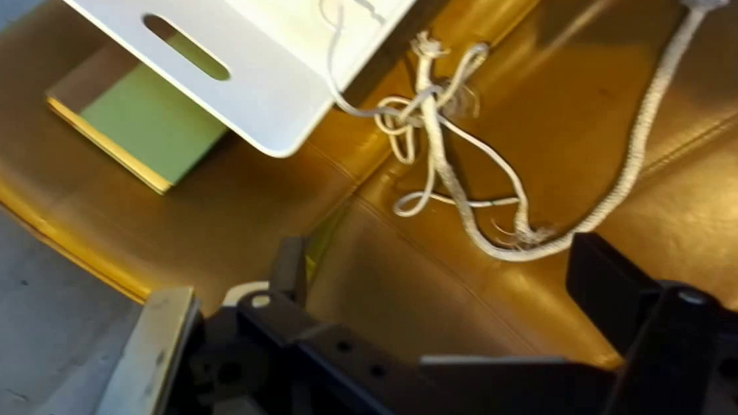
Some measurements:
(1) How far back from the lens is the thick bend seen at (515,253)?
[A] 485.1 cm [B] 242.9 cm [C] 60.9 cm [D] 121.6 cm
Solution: [C]
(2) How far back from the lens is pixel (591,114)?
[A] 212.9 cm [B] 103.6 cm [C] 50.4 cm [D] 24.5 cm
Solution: [C]
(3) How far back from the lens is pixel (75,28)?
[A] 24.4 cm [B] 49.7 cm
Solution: [B]
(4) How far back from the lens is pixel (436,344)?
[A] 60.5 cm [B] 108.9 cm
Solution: [A]
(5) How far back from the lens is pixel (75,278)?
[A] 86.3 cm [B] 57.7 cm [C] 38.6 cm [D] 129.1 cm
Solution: [B]
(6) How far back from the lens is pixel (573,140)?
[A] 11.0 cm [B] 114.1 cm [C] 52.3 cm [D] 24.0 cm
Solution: [C]
